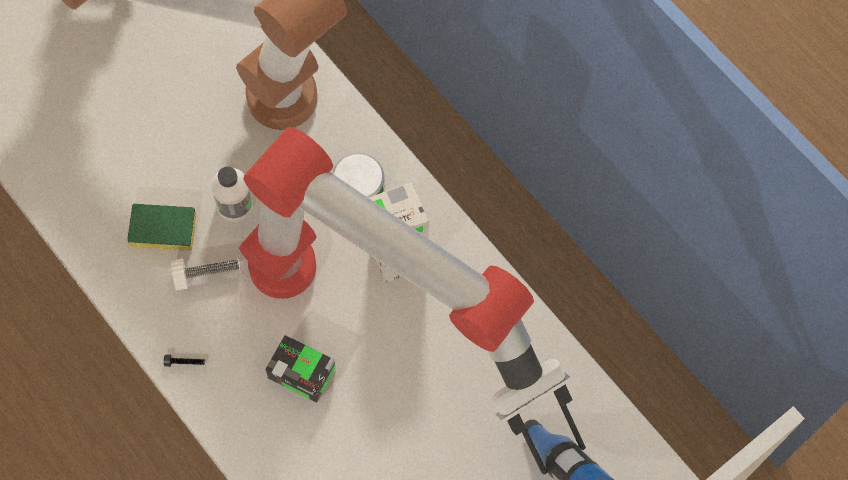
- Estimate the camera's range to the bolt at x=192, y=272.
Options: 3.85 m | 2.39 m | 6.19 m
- 2.39 m
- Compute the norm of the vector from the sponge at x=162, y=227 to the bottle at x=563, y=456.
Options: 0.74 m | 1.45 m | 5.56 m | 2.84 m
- 0.74 m
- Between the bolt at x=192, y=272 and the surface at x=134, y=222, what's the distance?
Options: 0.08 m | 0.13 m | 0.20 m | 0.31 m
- 0.13 m
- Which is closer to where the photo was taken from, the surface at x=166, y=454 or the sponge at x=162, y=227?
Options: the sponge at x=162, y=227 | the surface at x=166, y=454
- the sponge at x=162, y=227
